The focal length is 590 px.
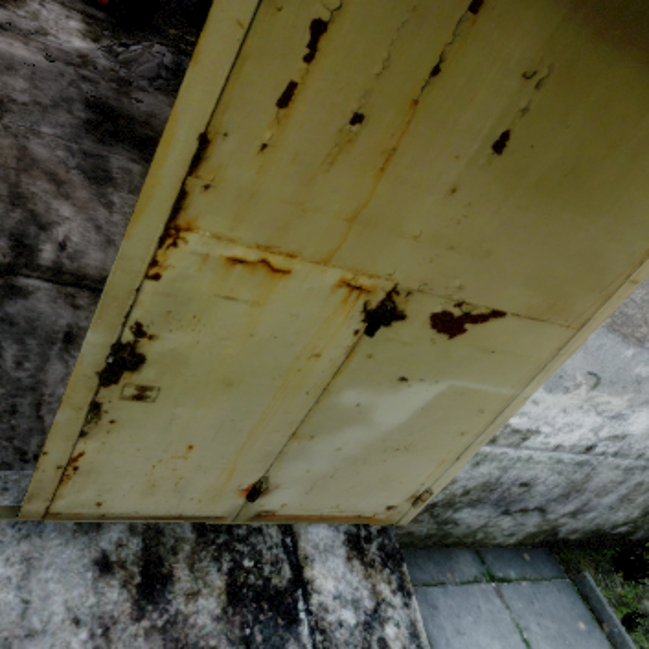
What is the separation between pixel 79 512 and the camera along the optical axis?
11.0 feet

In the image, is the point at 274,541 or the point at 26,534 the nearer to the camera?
the point at 26,534

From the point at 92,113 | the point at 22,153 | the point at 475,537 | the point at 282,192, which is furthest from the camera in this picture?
the point at 92,113

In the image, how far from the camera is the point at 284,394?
126 inches

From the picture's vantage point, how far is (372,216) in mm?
2567

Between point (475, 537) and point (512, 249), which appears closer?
point (512, 249)

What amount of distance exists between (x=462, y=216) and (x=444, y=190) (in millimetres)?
199

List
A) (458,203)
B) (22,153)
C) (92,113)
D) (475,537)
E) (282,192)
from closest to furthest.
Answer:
1. (282,192)
2. (458,203)
3. (475,537)
4. (22,153)
5. (92,113)

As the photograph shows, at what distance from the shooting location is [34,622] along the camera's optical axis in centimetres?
302

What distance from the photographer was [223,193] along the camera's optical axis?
7.34ft

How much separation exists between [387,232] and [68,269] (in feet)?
11.4

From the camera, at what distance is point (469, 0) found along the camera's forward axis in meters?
2.05

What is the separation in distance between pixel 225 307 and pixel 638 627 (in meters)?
5.43

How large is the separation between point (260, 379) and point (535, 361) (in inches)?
69.0

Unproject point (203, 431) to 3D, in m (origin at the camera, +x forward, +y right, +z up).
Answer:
(3.20, -0.67, -0.57)

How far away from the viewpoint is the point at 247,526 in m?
4.03

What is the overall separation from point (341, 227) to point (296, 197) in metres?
0.28

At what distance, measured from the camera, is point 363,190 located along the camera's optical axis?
2453 mm

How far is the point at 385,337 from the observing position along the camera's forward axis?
3.16 meters

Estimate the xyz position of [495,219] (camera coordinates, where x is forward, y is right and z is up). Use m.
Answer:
(2.83, 0.78, 0.50)

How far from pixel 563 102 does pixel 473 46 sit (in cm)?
54

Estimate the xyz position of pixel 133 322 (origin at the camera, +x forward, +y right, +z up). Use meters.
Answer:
(2.53, -0.85, 0.01)

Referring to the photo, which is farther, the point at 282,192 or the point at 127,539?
the point at 127,539
